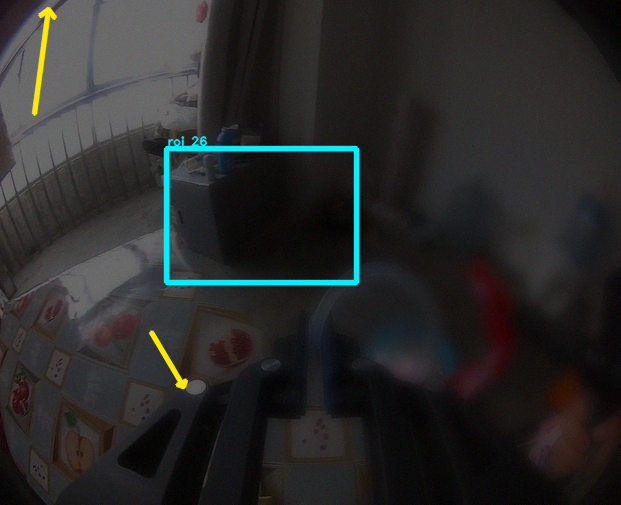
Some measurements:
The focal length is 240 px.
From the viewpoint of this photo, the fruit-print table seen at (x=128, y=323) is 11.1 in away.
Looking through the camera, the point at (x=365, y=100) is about 49.5 in away.
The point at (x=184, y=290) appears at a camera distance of 13.5 in.
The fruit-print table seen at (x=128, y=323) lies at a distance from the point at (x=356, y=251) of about 42.0 in.
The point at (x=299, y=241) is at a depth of 48.5 in.
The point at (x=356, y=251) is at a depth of 47.4 in.
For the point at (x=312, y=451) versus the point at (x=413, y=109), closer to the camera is the point at (x=312, y=451).
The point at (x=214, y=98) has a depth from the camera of 37.9 in.
